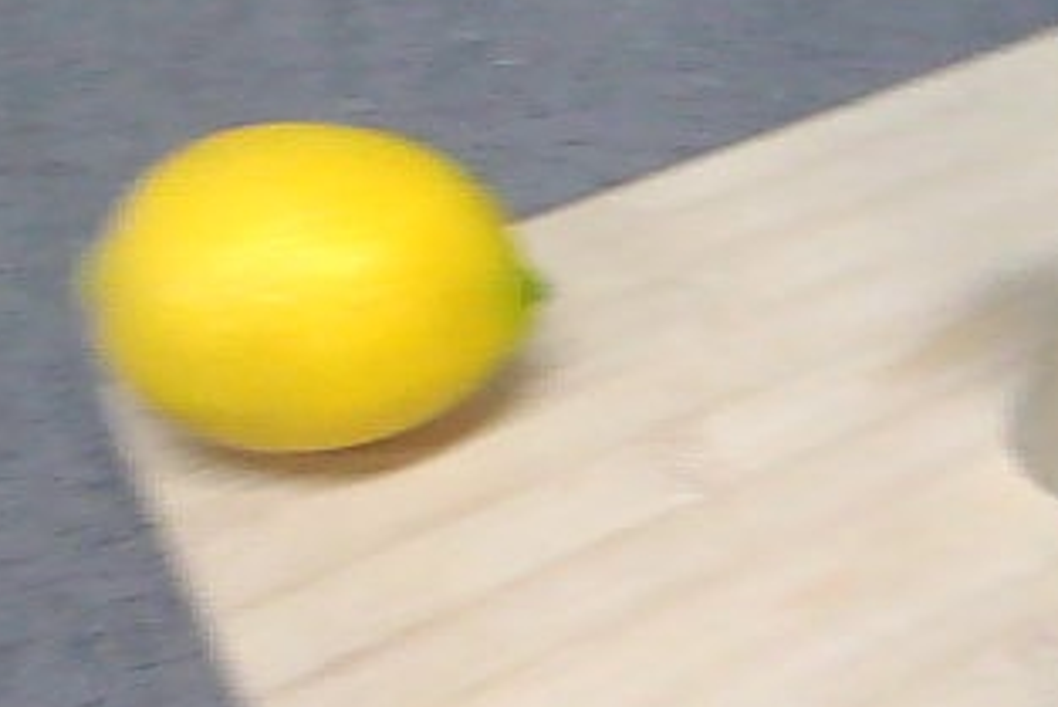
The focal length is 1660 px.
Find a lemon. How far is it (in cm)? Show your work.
Position in the image: (302, 282)
Edge pixels: (120, 376), (486, 193)
Size in pixels = sqrt((486 - 120)**2 + (376 - 193)**2) = 409 px
True size ~ 8.0 cm
Depth = focal length * true size / size in pixels = 1660 * 8.0 / 409 = 32.5 cm
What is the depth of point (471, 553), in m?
0.334
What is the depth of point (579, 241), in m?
0.399
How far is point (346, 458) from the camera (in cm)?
35.1
